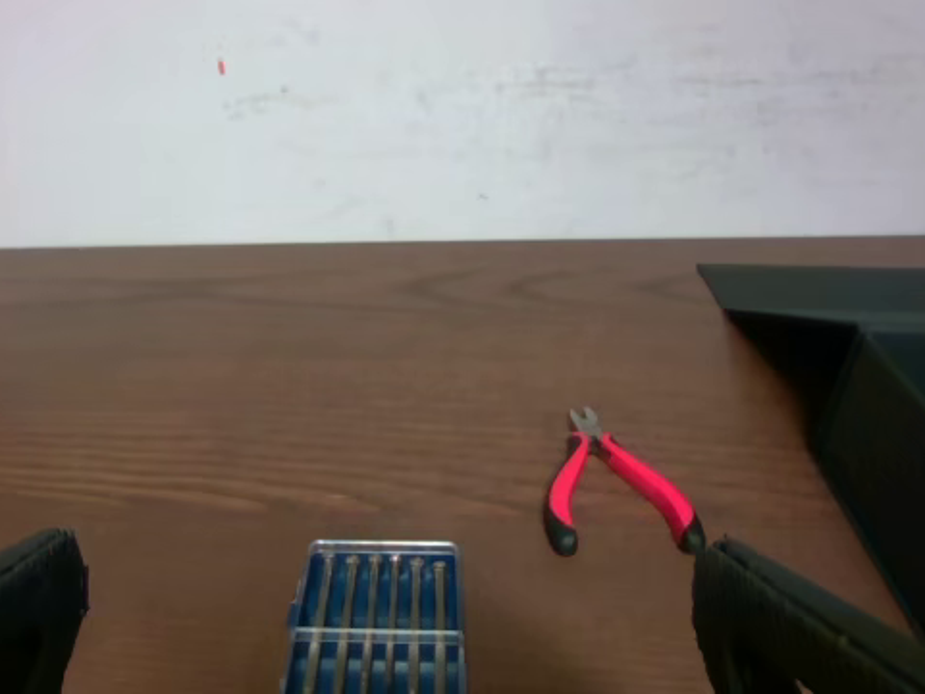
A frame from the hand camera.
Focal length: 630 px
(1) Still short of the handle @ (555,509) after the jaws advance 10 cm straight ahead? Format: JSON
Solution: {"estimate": true}
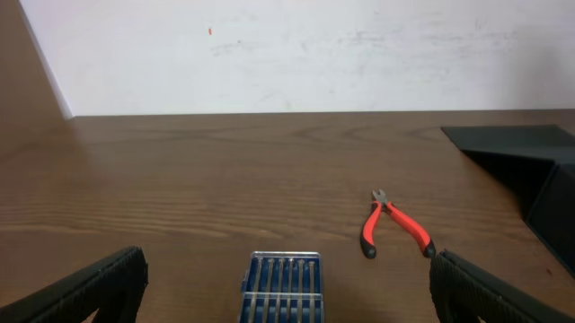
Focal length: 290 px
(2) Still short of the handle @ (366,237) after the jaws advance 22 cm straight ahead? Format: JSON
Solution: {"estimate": false}
